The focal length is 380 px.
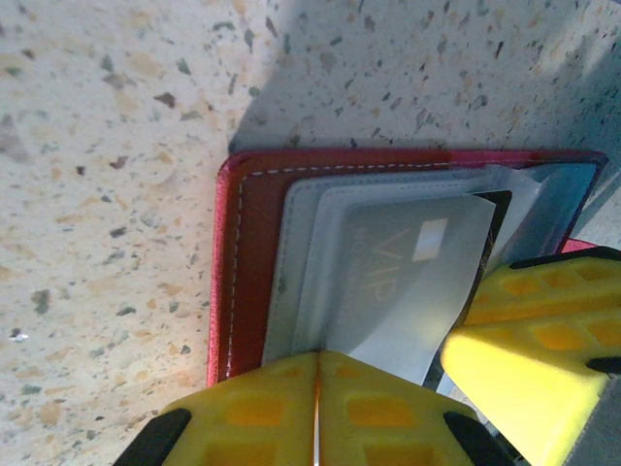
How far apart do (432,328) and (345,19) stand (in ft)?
0.299

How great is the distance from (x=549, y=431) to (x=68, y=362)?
110 mm

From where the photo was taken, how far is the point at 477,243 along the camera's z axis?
4.37 inches

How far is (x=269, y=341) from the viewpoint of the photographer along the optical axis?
82 millimetres

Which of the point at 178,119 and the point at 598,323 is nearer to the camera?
the point at 178,119

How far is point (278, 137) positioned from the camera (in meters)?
0.066

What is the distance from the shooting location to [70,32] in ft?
0.143

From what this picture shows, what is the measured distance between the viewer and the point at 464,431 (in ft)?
0.186

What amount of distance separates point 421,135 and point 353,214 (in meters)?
0.026

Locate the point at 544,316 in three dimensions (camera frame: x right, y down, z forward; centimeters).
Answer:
(7.0, 2.5, 11.1)

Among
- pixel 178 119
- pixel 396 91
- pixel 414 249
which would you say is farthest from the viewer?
pixel 414 249

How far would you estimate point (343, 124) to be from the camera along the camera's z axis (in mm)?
72

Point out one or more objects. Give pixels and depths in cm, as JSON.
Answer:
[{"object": "greyish credit card", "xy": [408, 282], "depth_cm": 10.0}]

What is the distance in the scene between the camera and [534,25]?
0.090 m

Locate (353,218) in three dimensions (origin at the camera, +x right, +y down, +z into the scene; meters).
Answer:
(0.009, -0.003, 0.080)

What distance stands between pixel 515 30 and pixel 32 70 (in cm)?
9.5

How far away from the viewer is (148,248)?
0.204ft

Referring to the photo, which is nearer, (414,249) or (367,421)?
(367,421)
